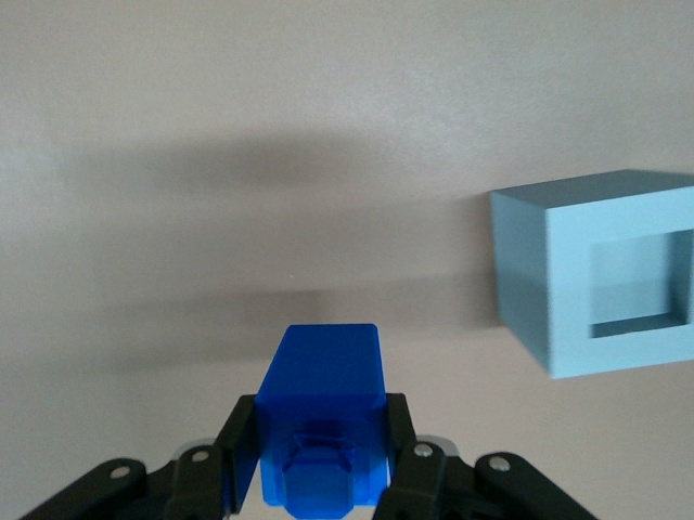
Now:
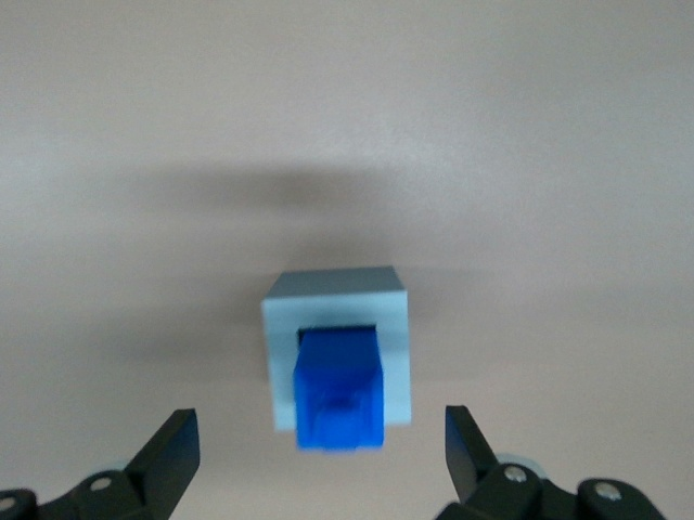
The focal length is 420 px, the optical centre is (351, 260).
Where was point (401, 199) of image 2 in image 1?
[645, 82]
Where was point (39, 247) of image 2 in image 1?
[181, 185]
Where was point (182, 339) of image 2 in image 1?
[364, 286]
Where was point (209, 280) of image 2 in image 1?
[398, 208]
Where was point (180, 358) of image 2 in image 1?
[361, 309]
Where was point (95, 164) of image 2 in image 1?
[248, 66]
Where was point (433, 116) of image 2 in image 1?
out of view
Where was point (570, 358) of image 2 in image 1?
out of view
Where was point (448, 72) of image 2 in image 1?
out of view
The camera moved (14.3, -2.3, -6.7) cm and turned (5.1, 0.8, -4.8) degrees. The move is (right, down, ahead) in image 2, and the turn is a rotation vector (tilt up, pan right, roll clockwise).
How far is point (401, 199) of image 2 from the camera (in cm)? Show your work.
In image 1: (645, 82)
Lens distortion: small
Corrected for the turn = (645, 82) rotated by (-5.1, -0.8, 4.8) degrees = (639, 150)
Parallax in x = 639 - 401 = 238 px
Pixels from centre = 639 - 351 = 288 px
Depth = (focal length × move right - pixels from centre × move ahead) / parallax = (420 × 14.3 - 288 × (-6.7)) / 238 = (6006 - (-1929.6)) / 238 = 7935.6 / 238 = 33.3 cm
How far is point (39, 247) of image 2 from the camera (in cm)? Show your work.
In image 1: (181, 185)
Lens distortion: small
Corrected for the turn = (181, 185) rotated by (-5.1, -0.8, 4.8) degrees = (182, 209)
Parallax in x = 182 - 39 = 143 px
Pixels from centre = 182 - 351 = -169 px
Depth = (focal length × move right - pixels from centre × move ahead) / parallax = (420 × 14.3 - (-169) × (-6.7)) / 143 = (6006 - 1132.3) / 143 = 4873.7 / 143 = 34.1 cm
